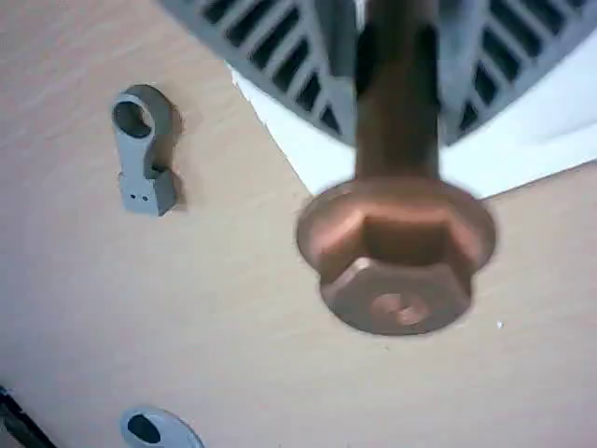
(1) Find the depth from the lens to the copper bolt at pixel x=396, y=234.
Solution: 0.06 m
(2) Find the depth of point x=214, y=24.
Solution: 0.07 m
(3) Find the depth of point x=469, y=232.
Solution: 0.07 m
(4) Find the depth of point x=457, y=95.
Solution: 0.08 m
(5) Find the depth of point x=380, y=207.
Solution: 0.07 m
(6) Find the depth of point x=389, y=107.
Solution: 0.08 m
